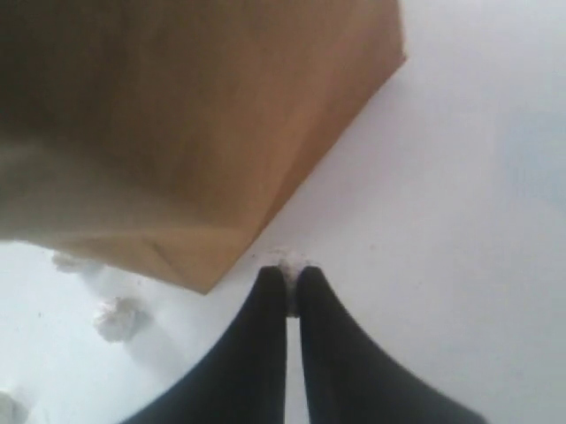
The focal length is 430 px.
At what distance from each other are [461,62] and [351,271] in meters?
0.11

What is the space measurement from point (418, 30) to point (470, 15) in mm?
23

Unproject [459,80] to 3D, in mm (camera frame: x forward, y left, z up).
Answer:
(195, -79, 50)

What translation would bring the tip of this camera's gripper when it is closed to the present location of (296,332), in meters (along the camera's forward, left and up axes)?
(-0.034, -0.004, 0.004)

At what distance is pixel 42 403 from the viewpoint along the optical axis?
0.674ft

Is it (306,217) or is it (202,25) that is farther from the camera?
(306,217)

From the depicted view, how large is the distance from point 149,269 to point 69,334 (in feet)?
0.24

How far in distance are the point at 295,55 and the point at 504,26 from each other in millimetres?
119

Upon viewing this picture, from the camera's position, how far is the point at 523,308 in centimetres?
16.9

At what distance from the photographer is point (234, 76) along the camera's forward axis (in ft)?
0.38

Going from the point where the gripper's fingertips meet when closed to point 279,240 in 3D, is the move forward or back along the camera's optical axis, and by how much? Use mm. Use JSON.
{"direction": "forward", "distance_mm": 78}

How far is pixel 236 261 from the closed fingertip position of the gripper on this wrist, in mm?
78

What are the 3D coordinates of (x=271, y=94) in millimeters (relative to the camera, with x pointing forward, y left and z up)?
(134, 3, 30)

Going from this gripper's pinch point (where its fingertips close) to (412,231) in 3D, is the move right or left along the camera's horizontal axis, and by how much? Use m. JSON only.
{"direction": "right", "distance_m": 0.056}

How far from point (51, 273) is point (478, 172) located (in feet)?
0.68

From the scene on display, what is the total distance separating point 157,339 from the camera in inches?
7.90

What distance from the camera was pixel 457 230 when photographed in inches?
7.13

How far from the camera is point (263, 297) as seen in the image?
0.10 meters

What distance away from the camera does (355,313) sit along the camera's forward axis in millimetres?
183

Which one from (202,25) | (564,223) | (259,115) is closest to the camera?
(202,25)

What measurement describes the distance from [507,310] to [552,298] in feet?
0.06

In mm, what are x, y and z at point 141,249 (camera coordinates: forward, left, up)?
(154, 50, -20)

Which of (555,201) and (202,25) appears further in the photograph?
(555,201)

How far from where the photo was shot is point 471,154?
0.19 metres

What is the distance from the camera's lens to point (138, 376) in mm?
199

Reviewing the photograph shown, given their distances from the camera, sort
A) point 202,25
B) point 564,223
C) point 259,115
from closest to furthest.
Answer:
point 202,25 → point 259,115 → point 564,223

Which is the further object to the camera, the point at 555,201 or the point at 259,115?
the point at 555,201
